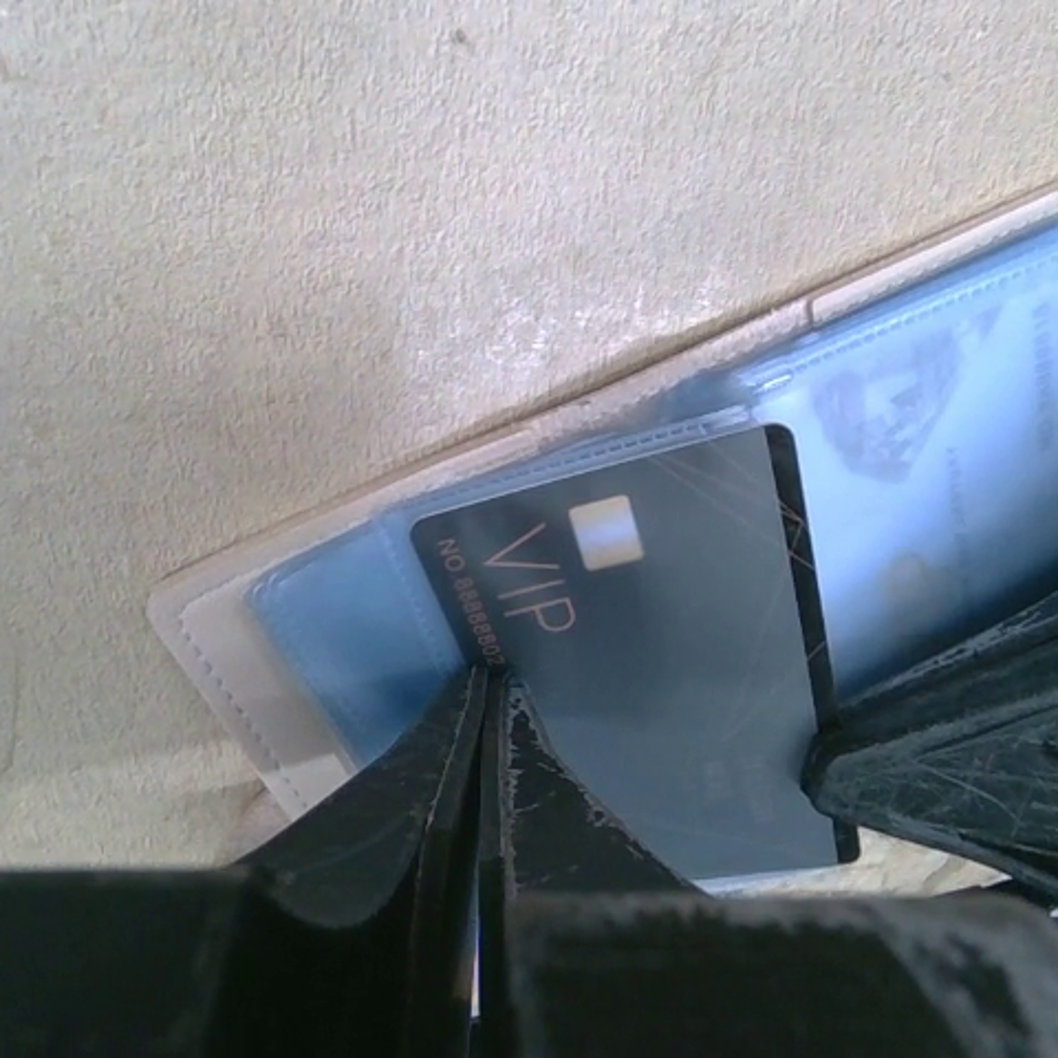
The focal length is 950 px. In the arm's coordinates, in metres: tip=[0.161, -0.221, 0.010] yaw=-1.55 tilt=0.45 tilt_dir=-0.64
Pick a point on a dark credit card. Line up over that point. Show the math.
Dark credit card: pixel (622, 578)
Spot straight below the gripper: (477, 671)
Error right in the image ≈ 0.019 m
Error up in the image ≈ 0.020 m
Image right, in the arm's axes = (cos(yaw), sin(yaw)) = (cos(-1.55), sin(-1.55)) = (0.021, -1.000)
Image up, in the arm's axes = (-sin(yaw), cos(yaw)) = (1.000, 0.021)
Move = error right · image right + error up · image up = 0.019 · (0.021, -1.000) + 0.020 · (1.000, 0.021) = (0.020, -0.019) m
Goal = tip + move = (0.161, -0.221) + (0.020, -0.019) = (0.181, -0.240) m
Length of the move = √(0.020² + (-0.019)²) = 0.028 m
Lined up already (within 0.02 m)? 0.028 ≥ 0.02, so no
